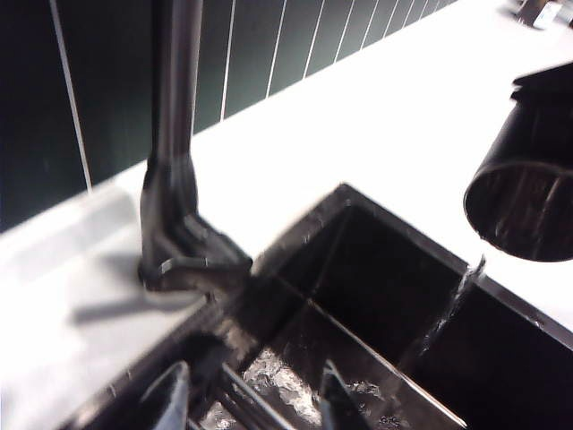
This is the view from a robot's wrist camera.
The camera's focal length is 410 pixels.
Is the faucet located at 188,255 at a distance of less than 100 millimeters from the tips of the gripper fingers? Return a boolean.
False
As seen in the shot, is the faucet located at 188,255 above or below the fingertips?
Above
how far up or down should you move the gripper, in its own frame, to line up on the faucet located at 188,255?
Down 82 millimeters
